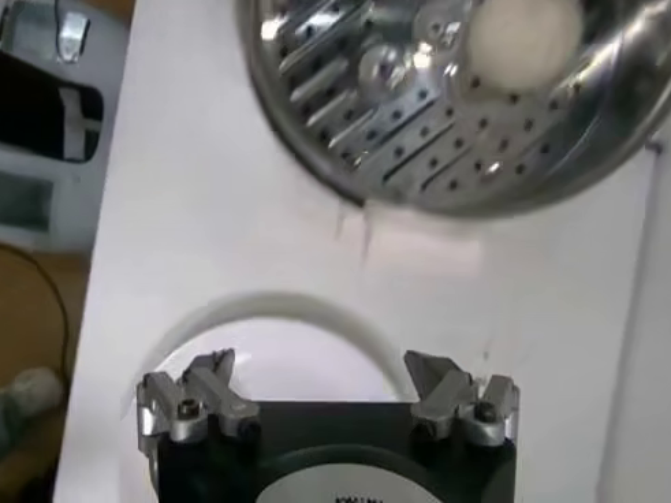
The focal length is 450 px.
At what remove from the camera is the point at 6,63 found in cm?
78.2

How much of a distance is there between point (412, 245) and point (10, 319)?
1228mm

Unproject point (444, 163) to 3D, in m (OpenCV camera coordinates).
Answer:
(0.083, -0.068, 0.352)

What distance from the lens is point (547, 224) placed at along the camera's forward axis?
0.512 metres

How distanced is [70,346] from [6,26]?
0.819 metres

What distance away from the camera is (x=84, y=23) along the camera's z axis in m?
0.964

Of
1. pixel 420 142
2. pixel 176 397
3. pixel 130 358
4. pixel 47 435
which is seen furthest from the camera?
pixel 47 435

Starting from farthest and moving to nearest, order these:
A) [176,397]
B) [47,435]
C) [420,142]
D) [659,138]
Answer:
[47,435]
[659,138]
[420,142]
[176,397]

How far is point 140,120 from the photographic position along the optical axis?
47.3cm

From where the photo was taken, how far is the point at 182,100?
0.477 metres

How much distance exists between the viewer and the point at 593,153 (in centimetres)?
32.0

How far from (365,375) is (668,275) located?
34.6 cm

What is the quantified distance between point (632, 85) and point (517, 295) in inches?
9.63

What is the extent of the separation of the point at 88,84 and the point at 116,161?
0.625 metres

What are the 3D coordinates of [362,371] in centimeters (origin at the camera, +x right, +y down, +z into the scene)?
(2.8, 12.6, 47.5)

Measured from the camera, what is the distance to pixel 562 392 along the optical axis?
1.689ft

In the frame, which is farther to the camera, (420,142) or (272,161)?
(272,161)

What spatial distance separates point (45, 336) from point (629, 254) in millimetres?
1347

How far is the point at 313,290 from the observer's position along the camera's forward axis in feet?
1.612

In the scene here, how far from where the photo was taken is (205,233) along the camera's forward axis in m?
0.480

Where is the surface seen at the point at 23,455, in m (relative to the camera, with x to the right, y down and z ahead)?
(-0.896, 0.588, 1.206)

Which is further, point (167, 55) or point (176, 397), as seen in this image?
point (167, 55)

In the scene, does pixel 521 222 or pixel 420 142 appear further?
pixel 521 222
